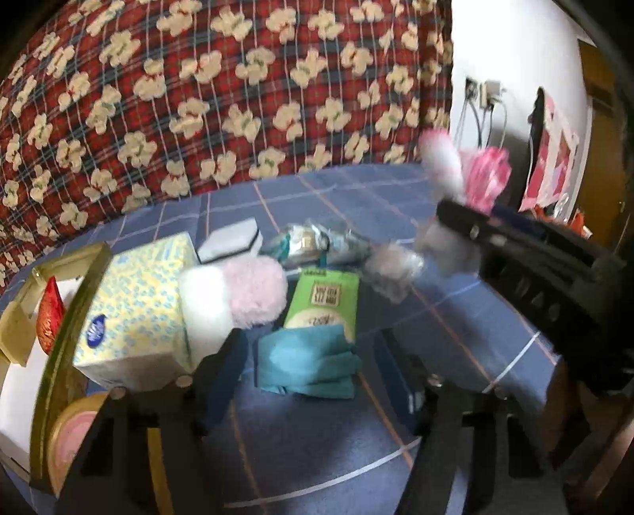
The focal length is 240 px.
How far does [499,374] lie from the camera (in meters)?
0.138

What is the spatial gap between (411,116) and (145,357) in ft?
2.171

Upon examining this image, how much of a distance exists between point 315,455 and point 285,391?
4.8cm

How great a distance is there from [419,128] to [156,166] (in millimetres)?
612

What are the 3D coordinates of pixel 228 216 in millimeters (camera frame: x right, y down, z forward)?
(-122, -82, 341)

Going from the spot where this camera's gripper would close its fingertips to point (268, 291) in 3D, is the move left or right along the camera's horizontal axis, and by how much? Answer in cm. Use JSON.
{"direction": "left", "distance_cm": 3.1}

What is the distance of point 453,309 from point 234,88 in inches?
18.16

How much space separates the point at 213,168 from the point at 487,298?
1.580ft

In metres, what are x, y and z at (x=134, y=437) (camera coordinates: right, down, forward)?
(-0.058, 0.055, 0.049)

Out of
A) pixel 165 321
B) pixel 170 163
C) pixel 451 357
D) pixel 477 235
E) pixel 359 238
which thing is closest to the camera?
pixel 477 235

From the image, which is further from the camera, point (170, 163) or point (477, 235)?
point (170, 163)

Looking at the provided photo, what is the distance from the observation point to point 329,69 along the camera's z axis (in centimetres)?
35.3

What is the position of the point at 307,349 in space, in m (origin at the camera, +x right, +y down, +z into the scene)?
(-0.002, 0.049, 0.148)

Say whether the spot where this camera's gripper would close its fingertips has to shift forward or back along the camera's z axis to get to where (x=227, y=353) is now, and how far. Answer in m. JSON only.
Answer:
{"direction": "back", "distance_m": 0.039}

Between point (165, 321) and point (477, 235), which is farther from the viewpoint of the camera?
point (165, 321)

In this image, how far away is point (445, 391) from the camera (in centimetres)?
6.5

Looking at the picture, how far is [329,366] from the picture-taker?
146 millimetres

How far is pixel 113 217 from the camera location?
0.362 m

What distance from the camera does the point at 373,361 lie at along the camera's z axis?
165 mm

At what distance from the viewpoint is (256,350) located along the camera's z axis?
0.172 m

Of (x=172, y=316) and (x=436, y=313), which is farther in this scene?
(x=436, y=313)

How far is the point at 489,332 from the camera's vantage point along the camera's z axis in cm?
17.0

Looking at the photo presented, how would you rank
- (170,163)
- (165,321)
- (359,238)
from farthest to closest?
(170,163) > (359,238) > (165,321)

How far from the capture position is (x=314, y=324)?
0.159 metres

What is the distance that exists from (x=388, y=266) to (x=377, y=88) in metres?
0.436

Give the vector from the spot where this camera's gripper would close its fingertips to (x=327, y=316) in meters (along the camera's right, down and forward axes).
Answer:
(0.013, -0.003, 0.034)

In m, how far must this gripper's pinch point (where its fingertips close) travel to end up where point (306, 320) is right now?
0.032
